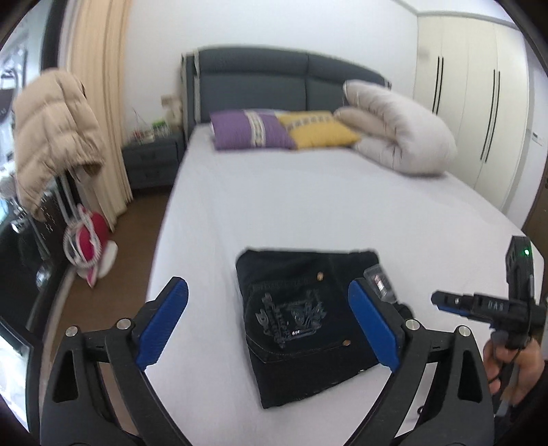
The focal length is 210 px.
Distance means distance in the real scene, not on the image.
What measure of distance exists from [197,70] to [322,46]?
43.25 inches

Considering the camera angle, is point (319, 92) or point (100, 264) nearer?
point (100, 264)

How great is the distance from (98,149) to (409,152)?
1507mm

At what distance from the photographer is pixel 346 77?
4.948 feet

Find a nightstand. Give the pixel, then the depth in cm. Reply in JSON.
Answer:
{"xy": [150, 160], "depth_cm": 139.6}

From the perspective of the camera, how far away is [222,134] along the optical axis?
99.2 centimetres

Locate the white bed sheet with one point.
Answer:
(291, 205)

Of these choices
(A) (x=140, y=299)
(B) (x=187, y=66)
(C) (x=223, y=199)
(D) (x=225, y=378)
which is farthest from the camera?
(B) (x=187, y=66)

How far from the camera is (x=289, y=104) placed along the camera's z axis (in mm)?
1671

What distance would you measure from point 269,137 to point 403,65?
2050 mm

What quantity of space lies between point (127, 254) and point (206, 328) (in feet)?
3.668

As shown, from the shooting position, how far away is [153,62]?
1.185 m

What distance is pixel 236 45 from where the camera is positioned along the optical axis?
1291 millimetres

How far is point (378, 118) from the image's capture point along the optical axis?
99.8 centimetres

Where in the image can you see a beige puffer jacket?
(55, 137)

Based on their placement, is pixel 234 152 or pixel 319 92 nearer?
pixel 234 152

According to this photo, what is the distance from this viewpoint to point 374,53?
1.448 m

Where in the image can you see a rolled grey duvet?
(397,130)

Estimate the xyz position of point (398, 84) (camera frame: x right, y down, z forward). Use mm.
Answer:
(1439, -1527, 1677)

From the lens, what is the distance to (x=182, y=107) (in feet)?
4.908

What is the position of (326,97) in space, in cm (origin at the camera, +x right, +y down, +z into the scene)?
(52.6, -113.2, 165.7)
